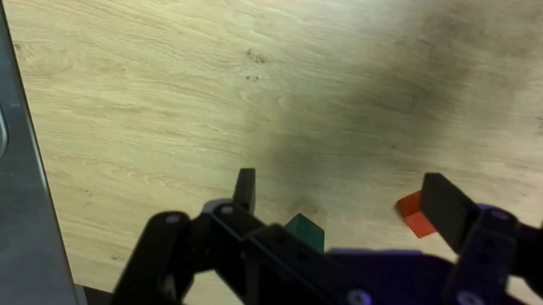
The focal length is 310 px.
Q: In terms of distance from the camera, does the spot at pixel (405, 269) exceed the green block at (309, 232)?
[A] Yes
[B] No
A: [B]
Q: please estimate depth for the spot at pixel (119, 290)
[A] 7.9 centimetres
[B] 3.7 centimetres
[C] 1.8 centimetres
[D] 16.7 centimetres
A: [A]
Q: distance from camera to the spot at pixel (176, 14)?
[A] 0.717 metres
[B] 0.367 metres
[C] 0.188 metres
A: [B]
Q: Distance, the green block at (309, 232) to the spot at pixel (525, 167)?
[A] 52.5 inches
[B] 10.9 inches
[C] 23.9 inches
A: [B]
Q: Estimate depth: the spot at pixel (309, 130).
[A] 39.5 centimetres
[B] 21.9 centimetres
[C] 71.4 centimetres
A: [A]
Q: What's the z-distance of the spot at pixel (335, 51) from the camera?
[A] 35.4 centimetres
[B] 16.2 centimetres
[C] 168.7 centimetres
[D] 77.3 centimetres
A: [A]
